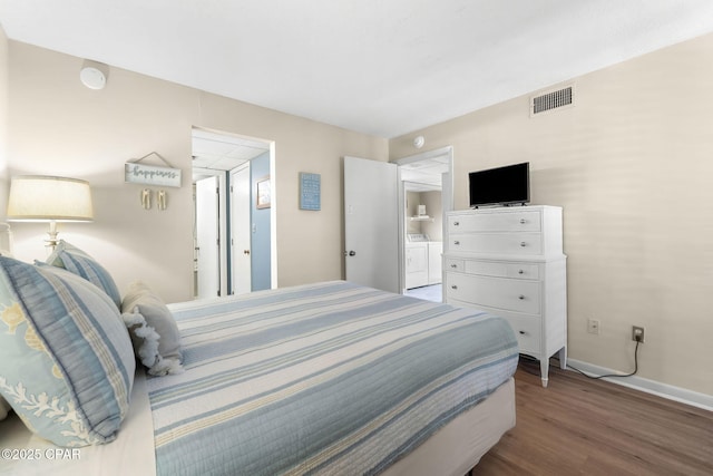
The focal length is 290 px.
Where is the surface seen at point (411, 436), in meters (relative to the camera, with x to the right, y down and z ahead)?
(0.18, 0.66, 0.97)

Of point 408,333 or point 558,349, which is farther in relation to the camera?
point 558,349

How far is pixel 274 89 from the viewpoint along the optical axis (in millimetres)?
2664

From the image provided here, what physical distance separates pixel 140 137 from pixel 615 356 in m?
4.19

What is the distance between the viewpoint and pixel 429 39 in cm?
197

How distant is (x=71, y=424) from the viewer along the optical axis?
627 mm

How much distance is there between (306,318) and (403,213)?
2957mm

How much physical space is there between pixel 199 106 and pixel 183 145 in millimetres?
405

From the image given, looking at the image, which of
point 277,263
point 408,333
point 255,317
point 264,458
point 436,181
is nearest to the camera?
point 264,458

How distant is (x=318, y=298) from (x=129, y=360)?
1.19 metres

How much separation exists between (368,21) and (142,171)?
2077 mm

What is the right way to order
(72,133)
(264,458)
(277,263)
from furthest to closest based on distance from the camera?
(277,263) → (72,133) → (264,458)

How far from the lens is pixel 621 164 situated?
7.36ft

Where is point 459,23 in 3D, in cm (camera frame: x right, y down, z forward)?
(65, -135, 183)

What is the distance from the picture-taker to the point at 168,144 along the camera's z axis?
99.5 inches

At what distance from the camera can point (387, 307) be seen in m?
1.71

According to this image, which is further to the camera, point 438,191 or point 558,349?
point 438,191

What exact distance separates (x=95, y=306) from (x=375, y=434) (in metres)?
0.86

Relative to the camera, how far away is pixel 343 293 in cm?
206

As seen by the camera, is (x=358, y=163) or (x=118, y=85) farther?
(x=358, y=163)

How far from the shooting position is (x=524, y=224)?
7.63ft

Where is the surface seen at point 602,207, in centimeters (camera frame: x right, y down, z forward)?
(197, -24, 233)

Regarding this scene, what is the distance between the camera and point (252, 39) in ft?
6.41
